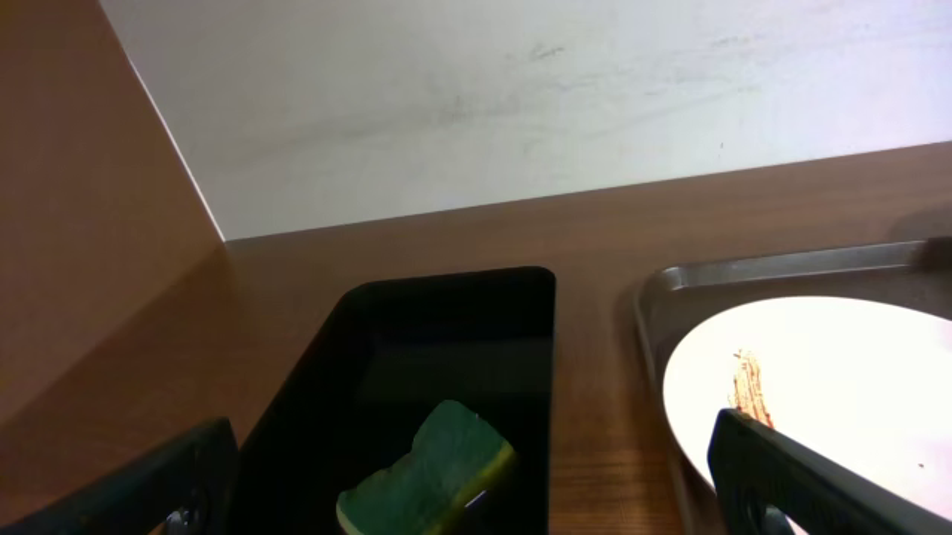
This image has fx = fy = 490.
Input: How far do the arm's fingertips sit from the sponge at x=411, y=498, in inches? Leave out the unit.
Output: 7
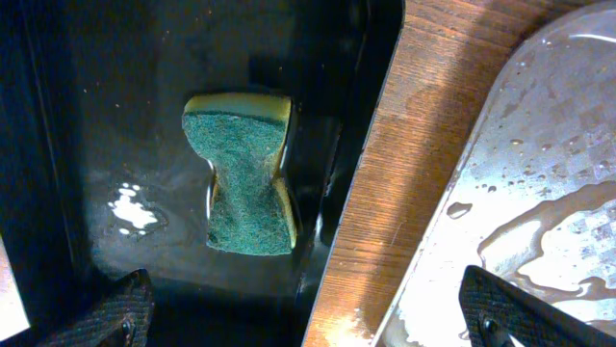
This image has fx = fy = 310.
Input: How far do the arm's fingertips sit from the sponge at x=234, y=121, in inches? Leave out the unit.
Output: 4
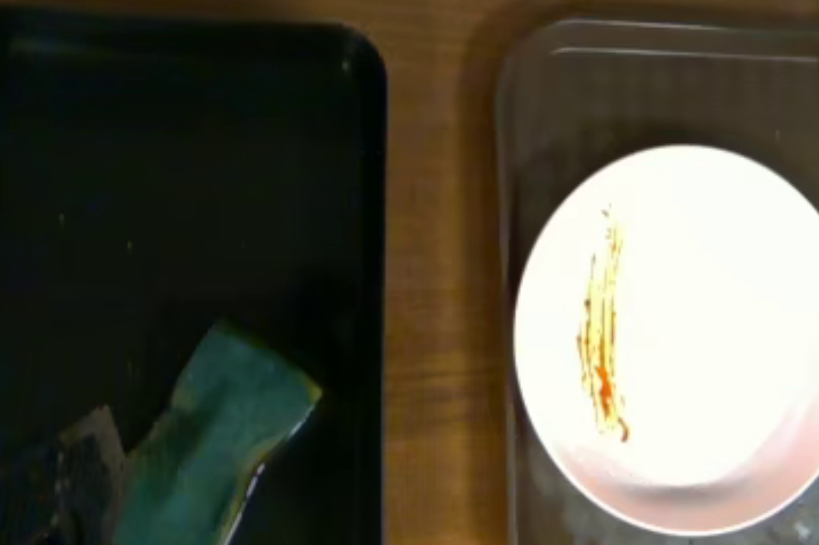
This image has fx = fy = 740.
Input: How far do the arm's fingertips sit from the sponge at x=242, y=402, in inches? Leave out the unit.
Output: 9
